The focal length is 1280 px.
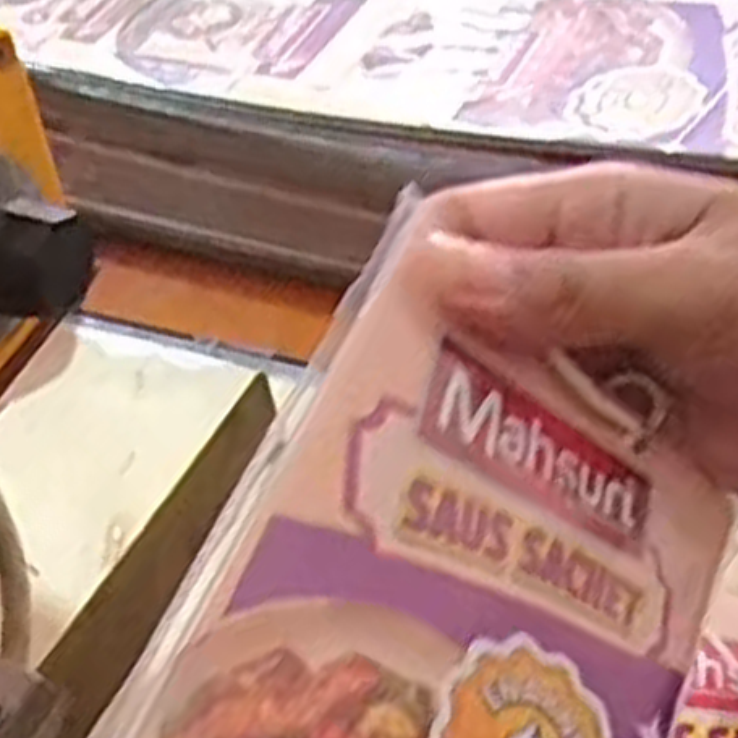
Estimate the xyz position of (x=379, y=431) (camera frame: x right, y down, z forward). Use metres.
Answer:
(0.002, 0.014, 0.288)

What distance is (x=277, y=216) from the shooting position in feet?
2.042

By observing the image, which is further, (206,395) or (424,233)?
(206,395)

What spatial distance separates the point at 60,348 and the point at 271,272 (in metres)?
0.111

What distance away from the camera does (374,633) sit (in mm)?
269

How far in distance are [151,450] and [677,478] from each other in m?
0.291

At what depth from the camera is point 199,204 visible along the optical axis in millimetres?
641

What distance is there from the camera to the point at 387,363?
0.295 metres

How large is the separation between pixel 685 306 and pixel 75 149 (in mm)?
430

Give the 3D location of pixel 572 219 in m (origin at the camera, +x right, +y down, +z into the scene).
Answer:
(0.052, -0.038, 0.331)

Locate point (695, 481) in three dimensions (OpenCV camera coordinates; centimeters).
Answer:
(8.7, 3.0, 34.6)

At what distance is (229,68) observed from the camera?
0.595 m

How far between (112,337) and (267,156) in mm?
117

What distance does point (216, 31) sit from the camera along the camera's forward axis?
626 mm

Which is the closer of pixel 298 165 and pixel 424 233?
pixel 424 233

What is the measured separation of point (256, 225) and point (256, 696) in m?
0.406

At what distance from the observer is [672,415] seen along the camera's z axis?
34.3 cm

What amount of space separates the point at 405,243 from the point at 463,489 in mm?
60

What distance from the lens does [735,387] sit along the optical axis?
1.029 ft

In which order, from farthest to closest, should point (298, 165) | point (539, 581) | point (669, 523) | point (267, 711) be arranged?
1. point (298, 165)
2. point (669, 523)
3. point (539, 581)
4. point (267, 711)

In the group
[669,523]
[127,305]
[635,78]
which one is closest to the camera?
[669,523]

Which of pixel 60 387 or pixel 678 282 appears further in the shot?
pixel 60 387

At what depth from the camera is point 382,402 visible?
0.291 m
